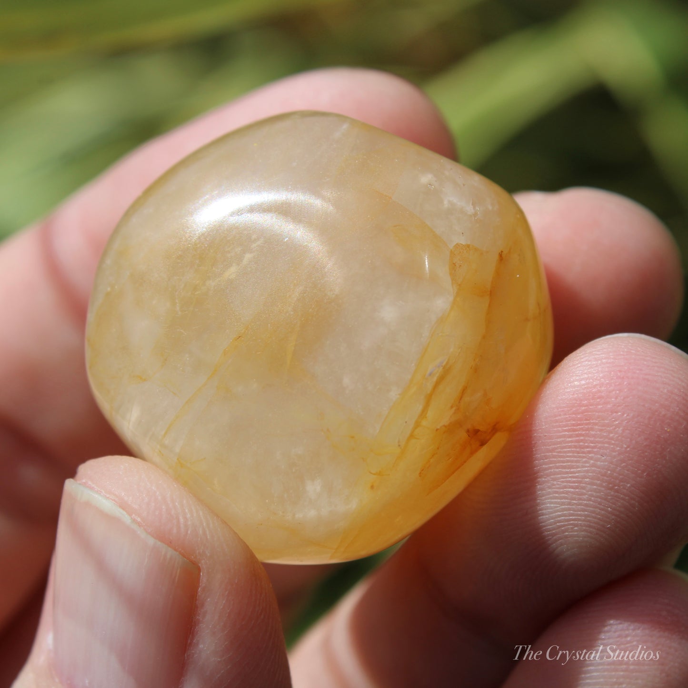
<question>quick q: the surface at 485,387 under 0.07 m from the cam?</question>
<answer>no</answer>
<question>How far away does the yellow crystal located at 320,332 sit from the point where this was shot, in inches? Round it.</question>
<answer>Roughly 4 in.</answer>
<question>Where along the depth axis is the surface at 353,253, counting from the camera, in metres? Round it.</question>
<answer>I'd estimate 0.10 m.</answer>
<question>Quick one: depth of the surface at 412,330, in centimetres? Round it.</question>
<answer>Estimated at 9 cm.</answer>
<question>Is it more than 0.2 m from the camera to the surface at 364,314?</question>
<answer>no</answer>
